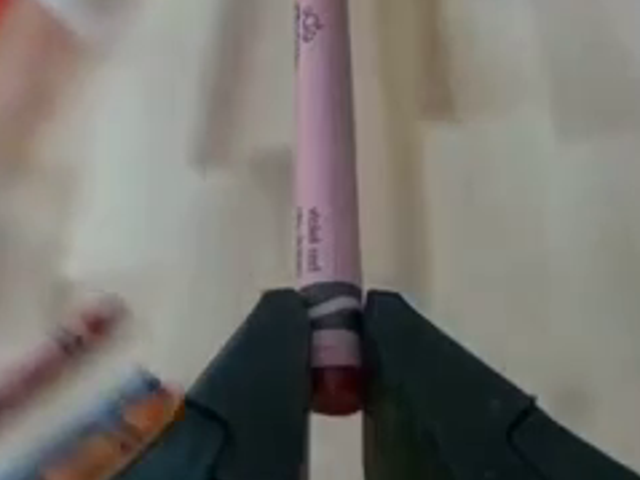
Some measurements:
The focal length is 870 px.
**Tell me which of the red crayon at column 322, row 124 and the spot at column 239, row 111 sits nearer to the lens. Reply in plain English.**
The red crayon at column 322, row 124 is in front.

**Given the spot at column 593, row 162 and the spot at column 73, row 71, return the one farther from the camera. Reply in plain English.**
The spot at column 73, row 71, it's more distant.

**Camera distance of the spot at column 78, row 374? No need to be exact. Reply in plain English.**
The depth is 11 in.

**What's the distance from my viewpoint to the spot at column 595, row 207? No need to be exact. Reply in plain English.**
10 in.

**What's the distance to the spot at column 552, row 194 from the camera position? No need to be exact. Reply in plain English.**
Roughly 10 in.

**What's the spatial distance between the spot at column 488, row 205 and the red crayon at column 322, row 124? No need to be exact. Reply in plain English.**
Just about 6 in.

